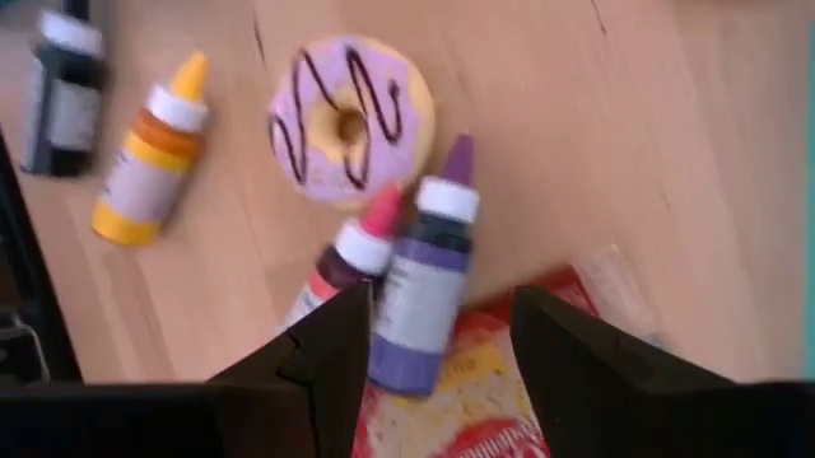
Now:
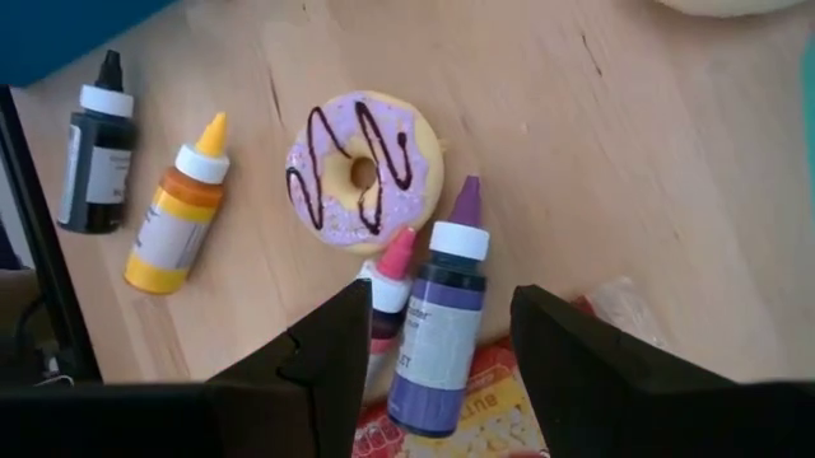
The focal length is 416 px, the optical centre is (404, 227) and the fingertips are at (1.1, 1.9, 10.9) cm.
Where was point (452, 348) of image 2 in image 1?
[434, 311]
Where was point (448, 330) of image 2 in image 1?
[432, 292]
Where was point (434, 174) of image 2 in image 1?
[425, 130]
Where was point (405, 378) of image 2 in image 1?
[386, 340]
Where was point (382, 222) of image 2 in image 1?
[368, 177]
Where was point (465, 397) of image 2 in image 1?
[444, 360]
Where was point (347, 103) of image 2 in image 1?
[337, 51]
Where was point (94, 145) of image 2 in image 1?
[59, 82]
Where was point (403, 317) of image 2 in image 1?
[384, 276]
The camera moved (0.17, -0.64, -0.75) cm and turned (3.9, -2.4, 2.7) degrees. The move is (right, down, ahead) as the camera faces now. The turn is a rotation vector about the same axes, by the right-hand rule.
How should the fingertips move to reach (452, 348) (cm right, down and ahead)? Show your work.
In image 1: (434, 311)
Lens distortion: small
With the camera's turn undone = (434, 311) rotated by (-3.9, 2.4, -2.7) degrees = (457, 339)
Parallax in y = 339 - 348 = -9 px, too small to triangulate
Depth by eye ≈ 18.4 cm
Right of the camera = (x - centre x) · depth / focal length = (452 - 404) · 18.4 / 416 = 2.1 cm
Down from the camera = (y - centre y) · depth / focal length = (348 - 227) · 18.4 / 416 = 5.4 cm
Offset = (right, down, depth) - fingertips = (2.1, 5.4, 18.4) - (1.1, 1.9, 10.9) = (1.0, 3.5, 7.5) cm
Between the fingers? no
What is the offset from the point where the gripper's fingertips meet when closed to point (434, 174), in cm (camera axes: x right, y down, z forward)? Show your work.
In image 1: (425, 130)
Lens distortion: small
With the camera's turn undone = (425, 130) rotated by (-3.9, 2.4, -2.7) degrees = (438, 158)
Parallax in y = 158 - 174 = -16 px
Pixels from centre = 158 - 227 = -69 px
Depth = (focal length · move down - pixels from centre · move ahead) / parallax = (416 · (-0.64) - (-69) · (-0.75)) / (-16) = (-266.24 - 51.75) / (-16) = -317.99 / (-16) = 19.9 cm
Right of the camera = (x - centre x) · depth / focal length = (434 - 404) · 19.9 / 416 = 1.4 cm
Down from the camera = (y - centre y) · depth / focal length = (174 - 227) · 19.9 / 416 = -2.5 cm
Offset = (right, down, depth) - fingertips = (1.4, -2.5, 19.9) - (1.1, 1.9, 10.9) = (0.3, -4.4, 9.0) cm
Between the fingers? no
